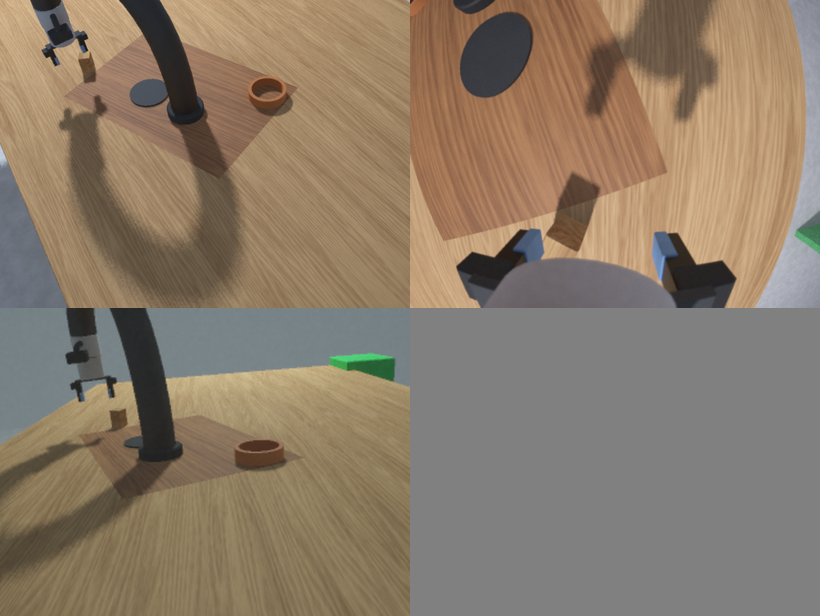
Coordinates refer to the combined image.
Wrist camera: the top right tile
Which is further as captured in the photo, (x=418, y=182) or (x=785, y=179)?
(x=418, y=182)

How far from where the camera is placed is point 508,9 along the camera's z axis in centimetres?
16.7

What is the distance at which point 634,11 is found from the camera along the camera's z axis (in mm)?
164

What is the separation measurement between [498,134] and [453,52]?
0.14 m

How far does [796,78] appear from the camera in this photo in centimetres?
16.1

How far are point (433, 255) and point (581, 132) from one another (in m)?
0.35

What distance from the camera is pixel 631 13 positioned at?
0.539 feet

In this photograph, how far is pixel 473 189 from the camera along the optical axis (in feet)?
0.64

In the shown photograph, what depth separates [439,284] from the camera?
23.0cm

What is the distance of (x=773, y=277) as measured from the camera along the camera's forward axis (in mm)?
1134

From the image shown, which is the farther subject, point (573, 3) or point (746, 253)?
point (746, 253)

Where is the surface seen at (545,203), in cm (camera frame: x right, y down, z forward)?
(-7.0, 5.0, 19.2)

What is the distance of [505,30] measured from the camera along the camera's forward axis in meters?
0.17

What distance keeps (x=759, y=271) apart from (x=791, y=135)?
0.19 meters

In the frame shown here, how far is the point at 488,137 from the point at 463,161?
5.1 cm

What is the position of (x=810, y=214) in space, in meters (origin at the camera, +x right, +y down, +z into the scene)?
(1.622, 0.509, 1.052)

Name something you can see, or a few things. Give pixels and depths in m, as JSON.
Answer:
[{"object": "block", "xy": [564, 238], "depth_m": 0.153}, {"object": "coaster", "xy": [495, 55], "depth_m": 0.171}]
